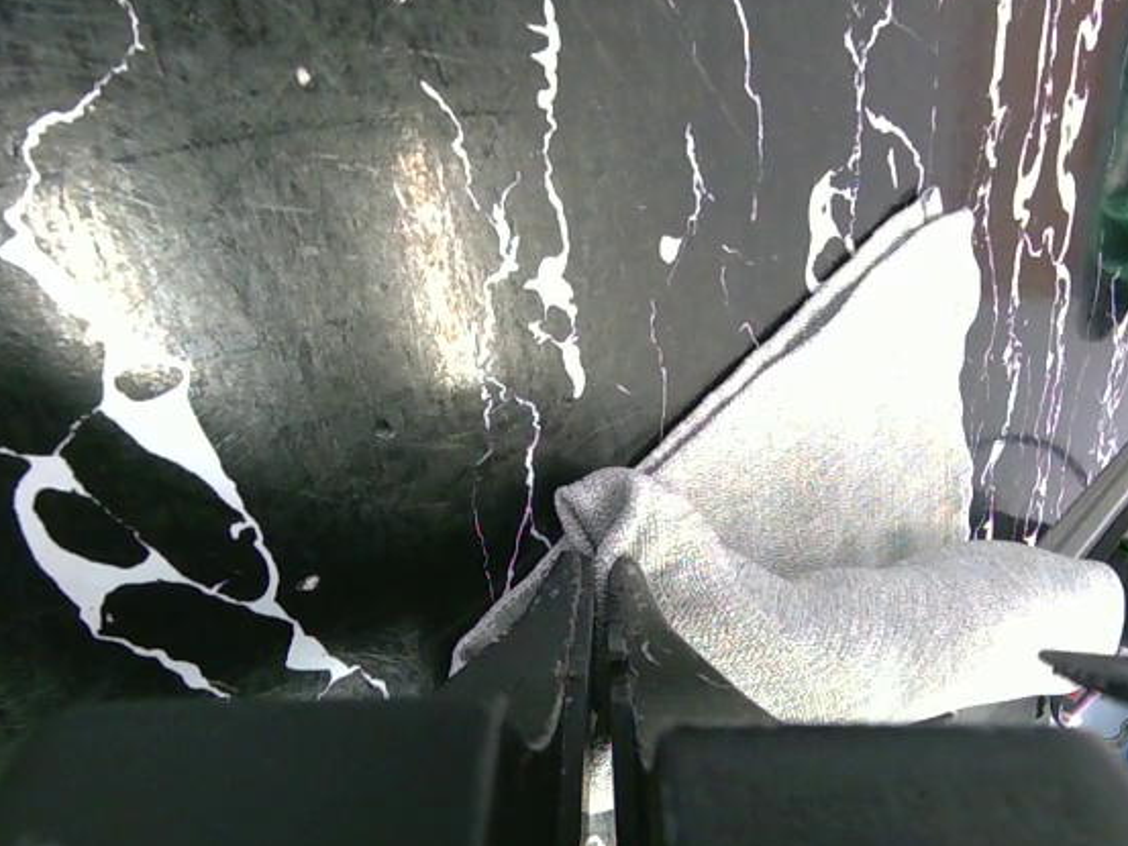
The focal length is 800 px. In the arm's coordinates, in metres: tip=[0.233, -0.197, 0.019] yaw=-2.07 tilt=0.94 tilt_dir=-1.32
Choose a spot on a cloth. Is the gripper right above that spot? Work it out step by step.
Cloth: at (792, 524)
Spot straight below the gripper: (606, 575)
Gap right in the picture ≈ 0.079 m
Gap up in the picture ≈ -0.012 m, ignoring height (the point only appears above the landing spot because of the viewpoint)
Picture right, in the arm's axes = (cos(yaw), sin(yaw)) = (cos(-2.07), sin(-2.07)) = (-0.479, -0.878)
Picture up, in the arm's axes = (-sin(yaw), cos(yaw)) = (0.878, -0.479)
Move = gap right × picture right + gap up × picture up = 0.079 × (-0.479, -0.878) + (-0.012) × (0.878, -0.479) = (-0.048, -0.064) m
Goal = tip + move = (0.233, -0.197) + (-0.048, -0.064) = (0.185, -0.261) m
Distance to move = √((-0.048)² + (-0.064)²) = 0.080 m
Lined up (within 0.02 m)? 0.080 ≥ 0.02, so no
